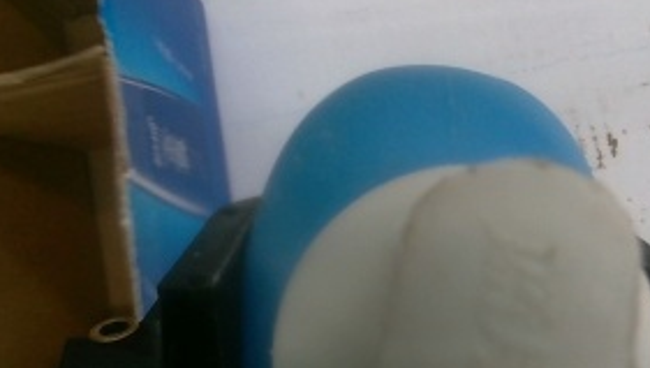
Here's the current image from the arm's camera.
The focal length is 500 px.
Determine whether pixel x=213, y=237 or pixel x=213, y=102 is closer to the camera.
pixel x=213, y=237
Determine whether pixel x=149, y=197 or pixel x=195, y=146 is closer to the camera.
pixel x=149, y=197
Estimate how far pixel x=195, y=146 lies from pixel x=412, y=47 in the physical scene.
about 165 millimetres
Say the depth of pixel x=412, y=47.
about 350 millimetres
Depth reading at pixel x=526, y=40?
about 344 millimetres
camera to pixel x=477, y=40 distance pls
about 347 millimetres
